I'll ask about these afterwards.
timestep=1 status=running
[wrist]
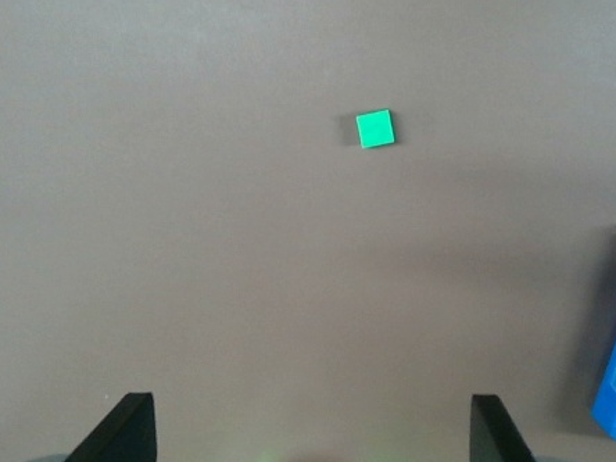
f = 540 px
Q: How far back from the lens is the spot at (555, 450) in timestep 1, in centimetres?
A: Approx. 66.2 cm.
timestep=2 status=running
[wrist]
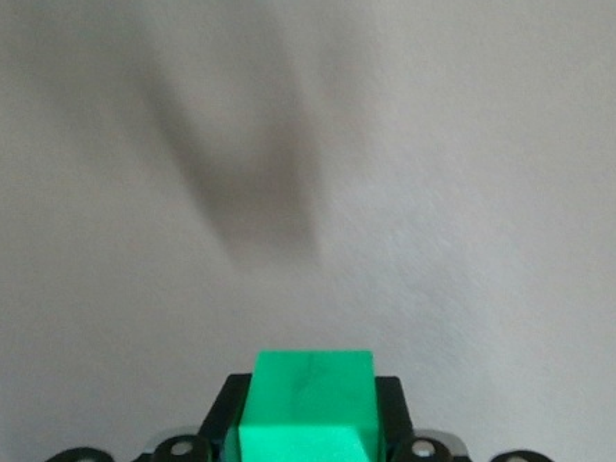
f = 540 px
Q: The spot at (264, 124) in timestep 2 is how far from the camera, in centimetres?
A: Approx. 19.3 cm.
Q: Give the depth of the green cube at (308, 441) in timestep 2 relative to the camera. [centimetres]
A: Approx. 13.3 cm.
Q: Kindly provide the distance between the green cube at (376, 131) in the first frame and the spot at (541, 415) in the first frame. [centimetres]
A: Approx. 41.1 cm.
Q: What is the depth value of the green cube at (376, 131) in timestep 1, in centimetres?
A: Approx. 56.6 cm.
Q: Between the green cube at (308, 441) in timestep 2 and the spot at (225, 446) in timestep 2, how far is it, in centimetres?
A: Approx. 2.0 cm.
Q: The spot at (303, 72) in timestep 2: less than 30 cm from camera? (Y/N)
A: Y.
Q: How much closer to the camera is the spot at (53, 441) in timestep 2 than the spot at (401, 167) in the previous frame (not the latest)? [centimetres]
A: 33.9 cm.
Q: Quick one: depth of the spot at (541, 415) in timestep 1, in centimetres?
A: Approx. 65.2 cm.
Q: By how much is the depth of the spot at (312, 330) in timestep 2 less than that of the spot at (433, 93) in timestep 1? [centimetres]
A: 33.9 cm.
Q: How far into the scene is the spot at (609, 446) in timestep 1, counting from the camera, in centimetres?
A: Approx. 65.4 cm.
